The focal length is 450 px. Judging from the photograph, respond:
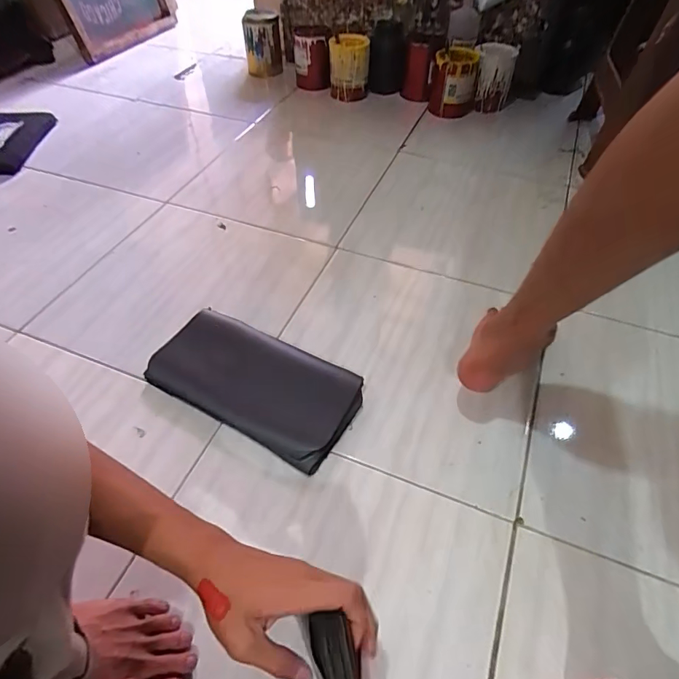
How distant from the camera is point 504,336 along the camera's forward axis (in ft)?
1.73

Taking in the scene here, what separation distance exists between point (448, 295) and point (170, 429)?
1.624 ft

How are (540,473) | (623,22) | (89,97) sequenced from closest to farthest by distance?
(540,473) < (623,22) < (89,97)

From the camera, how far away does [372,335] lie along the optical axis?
0.73 meters

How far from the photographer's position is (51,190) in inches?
44.33

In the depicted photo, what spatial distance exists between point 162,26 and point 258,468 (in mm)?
2057

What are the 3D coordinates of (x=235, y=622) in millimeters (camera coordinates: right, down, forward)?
(-80, 218, 350)

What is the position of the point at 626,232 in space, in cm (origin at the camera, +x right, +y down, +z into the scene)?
(23.9, -8.9, 37.8)

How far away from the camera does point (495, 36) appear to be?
118.5 centimetres

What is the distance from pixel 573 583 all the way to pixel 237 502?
40.3cm

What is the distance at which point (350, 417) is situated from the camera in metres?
0.64

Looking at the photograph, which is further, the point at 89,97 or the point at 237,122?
the point at 89,97

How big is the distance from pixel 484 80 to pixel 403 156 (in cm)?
28.9

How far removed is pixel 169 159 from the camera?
1.17m

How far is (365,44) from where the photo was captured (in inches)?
48.24

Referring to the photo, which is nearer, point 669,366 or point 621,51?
point 669,366

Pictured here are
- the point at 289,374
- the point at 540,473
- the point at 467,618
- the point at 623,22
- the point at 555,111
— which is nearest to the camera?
the point at 467,618

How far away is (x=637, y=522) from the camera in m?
0.55

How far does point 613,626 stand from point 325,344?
49.1 cm

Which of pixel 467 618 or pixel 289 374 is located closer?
pixel 467 618

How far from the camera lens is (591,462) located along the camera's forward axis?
1.973 feet

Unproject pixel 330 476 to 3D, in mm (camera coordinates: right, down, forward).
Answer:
(-12, 178, 587)

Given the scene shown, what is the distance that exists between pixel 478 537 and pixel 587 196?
0.39 meters
